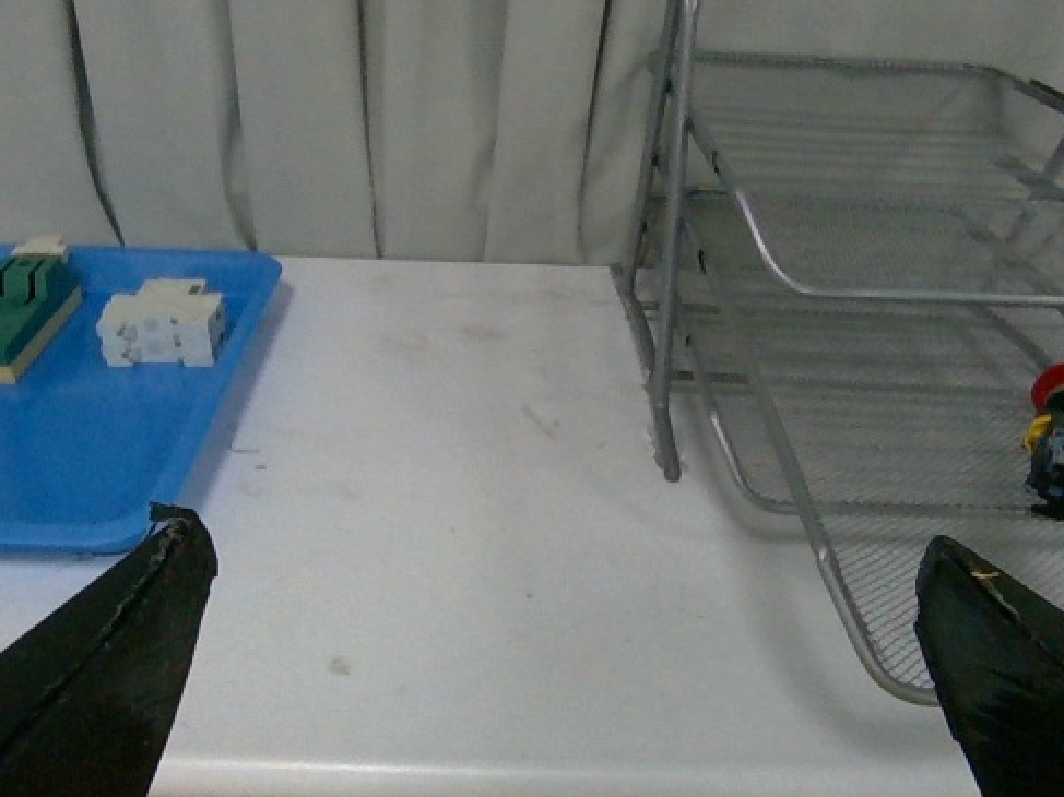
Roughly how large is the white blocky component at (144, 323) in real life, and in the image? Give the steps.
True span ≈ 8.4 cm
Opposite edges: (97, 323), (226, 323)
Apparent span = 226 − 97 = 129 px
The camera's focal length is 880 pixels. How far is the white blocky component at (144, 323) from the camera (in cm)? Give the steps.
Depth = focal length × true span ÷ apparent span = 880 × 8.4 ÷ 129 = 57.3 cm
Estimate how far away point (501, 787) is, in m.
0.352
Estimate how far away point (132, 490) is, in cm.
49.3
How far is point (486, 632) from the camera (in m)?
0.414
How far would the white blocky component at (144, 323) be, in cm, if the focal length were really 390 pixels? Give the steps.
Depth = focal length × true span ÷ apparent span = 390 × 8.4 ÷ 129 = 25.4 cm
